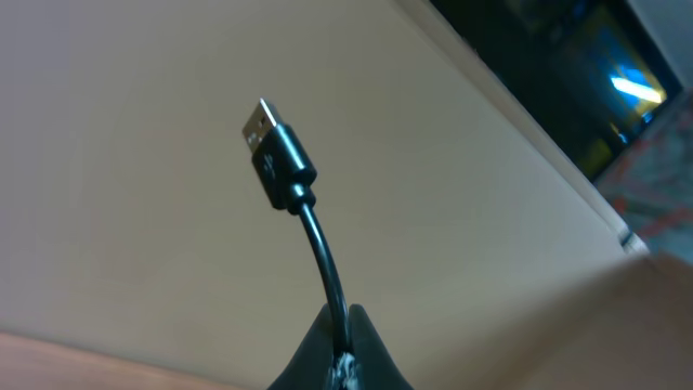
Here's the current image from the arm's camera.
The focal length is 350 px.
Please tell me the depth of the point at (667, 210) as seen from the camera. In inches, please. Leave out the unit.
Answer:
83.9
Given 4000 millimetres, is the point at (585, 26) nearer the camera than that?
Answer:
yes
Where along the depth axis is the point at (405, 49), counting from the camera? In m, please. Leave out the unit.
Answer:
0.521
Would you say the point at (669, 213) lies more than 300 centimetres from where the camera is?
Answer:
no
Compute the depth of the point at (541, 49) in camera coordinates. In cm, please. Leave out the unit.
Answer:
222.7
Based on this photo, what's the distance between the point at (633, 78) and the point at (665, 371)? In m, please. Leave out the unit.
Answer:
2.474
